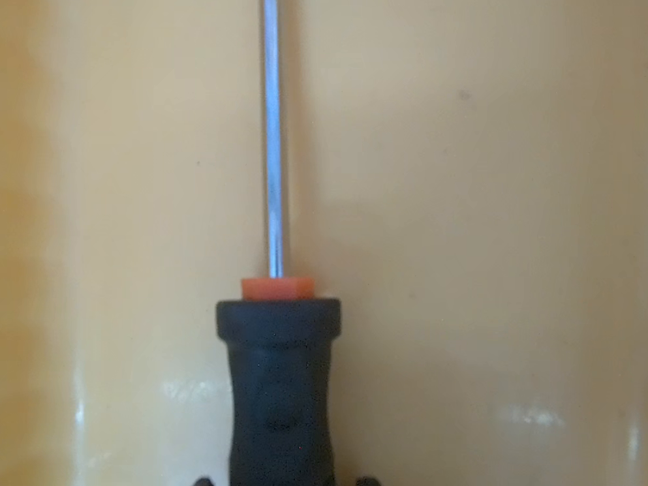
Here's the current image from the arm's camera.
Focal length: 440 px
How far into the scene is the spot at pixel [111, 225], counting from the camera? Tell me briefly. Maybe 10.5 centimetres.
what depth is the spot at pixel [588, 48] at
Tell me briefly. It's about 9.0 centimetres away.
How far into the scene is the spot at pixel [325, 278], counting from the camera? Tell me briefly. Depth: 10.1 centimetres.
Please estimate how far the spot at pixel [111, 225] lies from the spot at pixel [325, 278]. Tell me briefly. Close to 5.4 centimetres.
What's the camera depth reading for the spot at pixel [352, 171]? Tell me briefly. 9.8 centimetres or so.
How far is the spot at pixel [383, 263] from the spot at pixel [206, 383]? Tell me briefly. 5.1 centimetres or so.
From where this photo was taken, how far away is the spot at pixel [383, 263]? Tell me briefly. 9.9 centimetres from the camera.
Please report the distance between the lens and the spot at pixel [206, 383]. Tell me briefly. The spot at pixel [206, 383] sits about 10.5 centimetres away.
